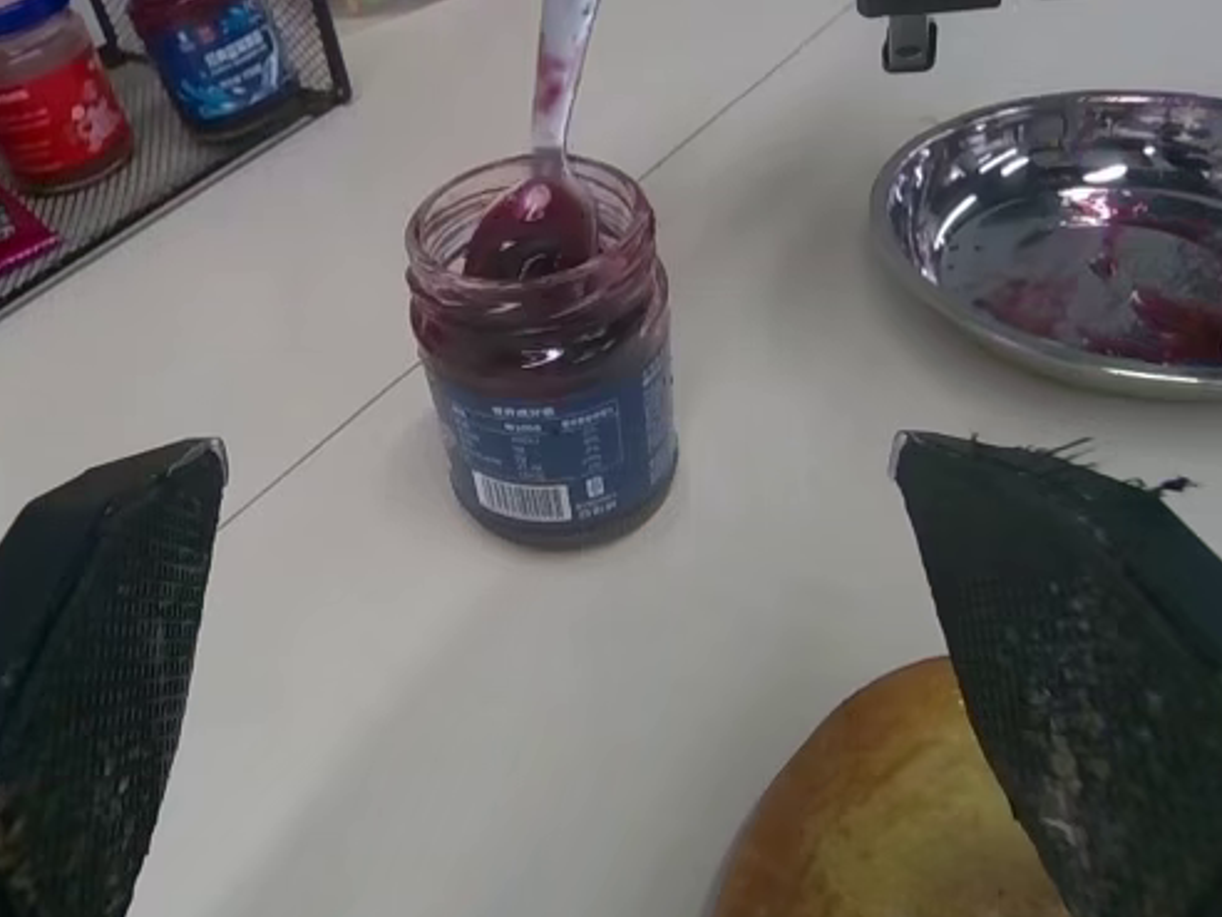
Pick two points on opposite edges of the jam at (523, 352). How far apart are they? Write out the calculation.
Actual span ≈ 5.3 cm
Edges: (423, 359), (668, 344)
Apparent span = sqrt((668 - 423)^2 + (359 - 344)^2) = 245 px
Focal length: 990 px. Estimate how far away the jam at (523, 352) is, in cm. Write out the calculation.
Distance = focal length * actual span / apparent span = 990 * 5.3 / 245 = 21.4 cm
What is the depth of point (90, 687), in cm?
6.9
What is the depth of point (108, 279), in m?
0.376
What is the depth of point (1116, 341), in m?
0.252
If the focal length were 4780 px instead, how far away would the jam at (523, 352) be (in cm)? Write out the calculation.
Distance = focal length * actual span / apparent span = 4780 * 5.3 / 245 = 103.4 cm
